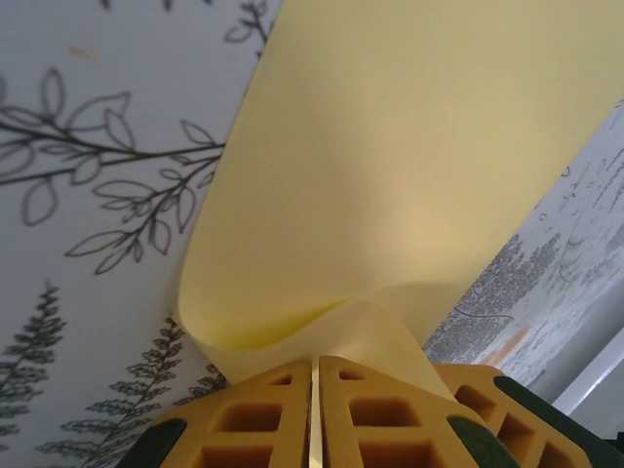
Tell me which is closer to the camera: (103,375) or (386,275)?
(103,375)

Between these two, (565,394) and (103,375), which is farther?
(565,394)

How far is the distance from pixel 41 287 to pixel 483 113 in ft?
0.263

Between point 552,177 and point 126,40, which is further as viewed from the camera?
point 552,177

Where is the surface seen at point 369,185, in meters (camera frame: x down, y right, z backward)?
(-0.009, 0.011, -0.068)

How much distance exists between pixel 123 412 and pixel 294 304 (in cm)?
3.5

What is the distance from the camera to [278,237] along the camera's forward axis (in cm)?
6.2

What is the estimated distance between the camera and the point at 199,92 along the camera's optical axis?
4.2 centimetres

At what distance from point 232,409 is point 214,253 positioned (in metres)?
0.032

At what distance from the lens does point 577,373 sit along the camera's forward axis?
63.9 centimetres

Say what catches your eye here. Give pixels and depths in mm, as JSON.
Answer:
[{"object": "sheet", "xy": [419, 166], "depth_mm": 74}]

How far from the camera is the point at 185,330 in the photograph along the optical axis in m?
0.062

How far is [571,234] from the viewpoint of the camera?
0.605 feet

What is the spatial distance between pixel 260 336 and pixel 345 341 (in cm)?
2.7

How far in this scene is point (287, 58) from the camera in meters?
0.046

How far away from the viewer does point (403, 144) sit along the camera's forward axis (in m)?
0.068

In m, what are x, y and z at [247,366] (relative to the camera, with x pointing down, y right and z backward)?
(0.026, -0.012, -0.076)

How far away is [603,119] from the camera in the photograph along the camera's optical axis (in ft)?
0.387
